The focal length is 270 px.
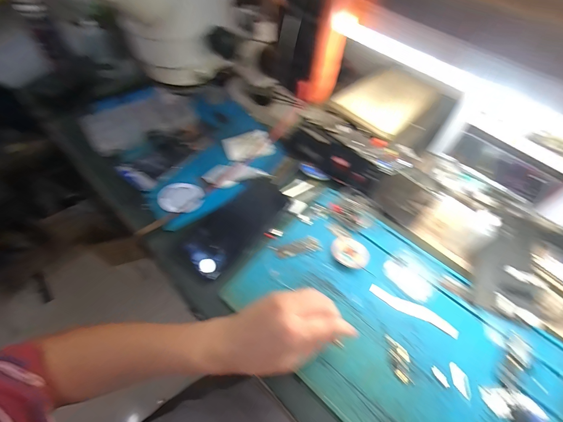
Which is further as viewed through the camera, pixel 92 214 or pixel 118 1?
pixel 92 214

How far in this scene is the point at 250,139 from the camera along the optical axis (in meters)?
0.486

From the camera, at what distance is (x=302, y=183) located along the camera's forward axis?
45.7 cm

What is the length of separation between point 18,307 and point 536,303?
1483 millimetres

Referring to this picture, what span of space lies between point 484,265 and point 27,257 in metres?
1.404

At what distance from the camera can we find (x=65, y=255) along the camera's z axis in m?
1.071

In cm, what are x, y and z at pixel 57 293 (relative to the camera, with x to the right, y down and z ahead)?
(-88.1, 32.6, 106.1)

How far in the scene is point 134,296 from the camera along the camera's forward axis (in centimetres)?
102.2

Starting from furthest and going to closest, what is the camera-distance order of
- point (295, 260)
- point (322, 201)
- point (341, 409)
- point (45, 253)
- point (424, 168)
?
point (45, 253) > point (424, 168) > point (322, 201) > point (295, 260) > point (341, 409)

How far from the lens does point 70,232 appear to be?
1.060 meters

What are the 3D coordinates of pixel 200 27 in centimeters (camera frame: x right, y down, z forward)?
(-9.8, -22.3, 32.6)

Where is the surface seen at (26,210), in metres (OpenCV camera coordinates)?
(-1.000, -0.001, 1.056)

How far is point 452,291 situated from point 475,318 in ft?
0.126

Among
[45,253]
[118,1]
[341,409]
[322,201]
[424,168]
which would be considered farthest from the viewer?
[45,253]

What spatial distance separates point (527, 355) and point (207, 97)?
64.3cm

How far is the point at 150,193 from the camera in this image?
1.386ft

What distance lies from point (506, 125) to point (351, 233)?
313 millimetres

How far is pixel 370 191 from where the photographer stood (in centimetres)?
43.1

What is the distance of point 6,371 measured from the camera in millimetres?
257

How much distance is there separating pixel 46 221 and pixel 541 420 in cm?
139.7

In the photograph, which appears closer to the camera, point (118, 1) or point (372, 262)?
point (118, 1)

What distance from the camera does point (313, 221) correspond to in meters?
0.419

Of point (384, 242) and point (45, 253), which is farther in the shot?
point (45, 253)
